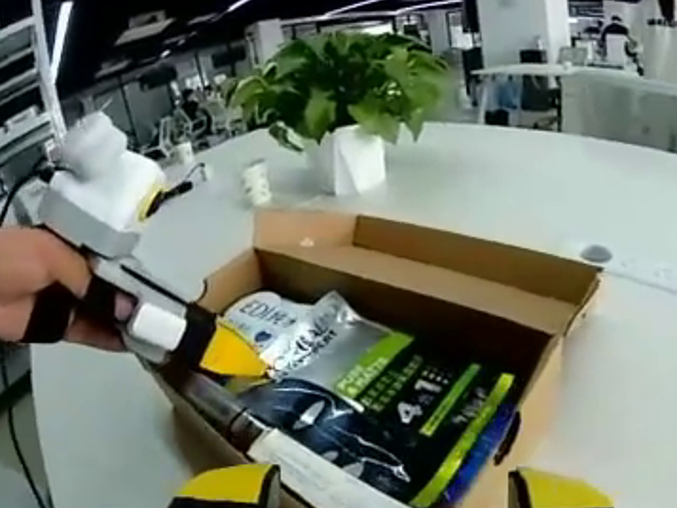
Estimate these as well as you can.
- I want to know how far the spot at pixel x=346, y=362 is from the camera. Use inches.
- It's roughly 10.1 in from the lens.
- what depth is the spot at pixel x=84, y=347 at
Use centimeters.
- Around 46.6 cm.
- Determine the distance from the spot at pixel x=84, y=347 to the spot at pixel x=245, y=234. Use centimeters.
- My estimate is 32.2 cm.
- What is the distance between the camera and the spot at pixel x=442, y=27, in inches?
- Around 216.4 in.
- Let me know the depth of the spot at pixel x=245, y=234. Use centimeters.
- 66.4 cm from the camera.
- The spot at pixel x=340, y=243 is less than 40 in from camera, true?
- yes
